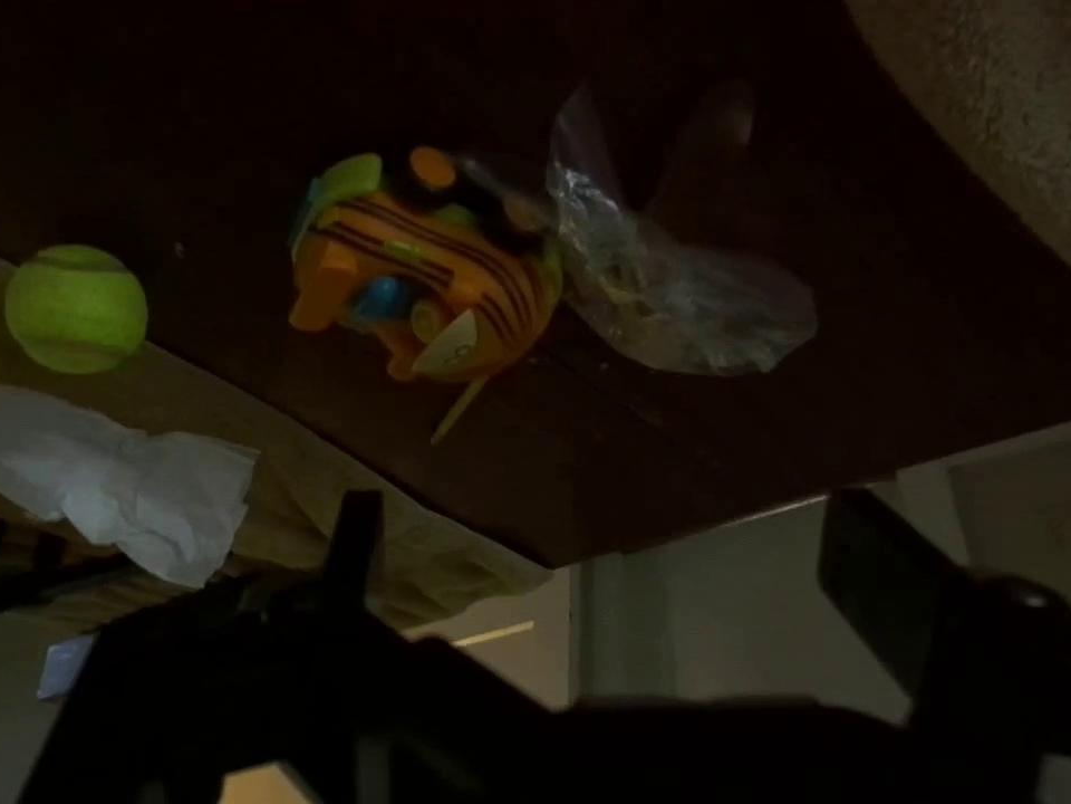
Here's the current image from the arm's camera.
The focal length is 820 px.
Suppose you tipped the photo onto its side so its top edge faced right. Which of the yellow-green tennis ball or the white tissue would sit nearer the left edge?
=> The white tissue.
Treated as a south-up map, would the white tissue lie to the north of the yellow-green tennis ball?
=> Yes.
